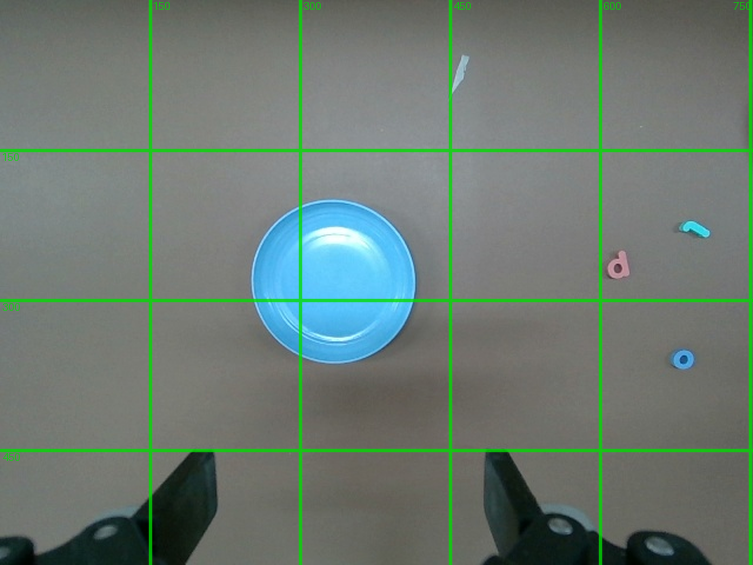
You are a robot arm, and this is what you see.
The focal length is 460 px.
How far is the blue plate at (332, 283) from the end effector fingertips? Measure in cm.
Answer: 41.1
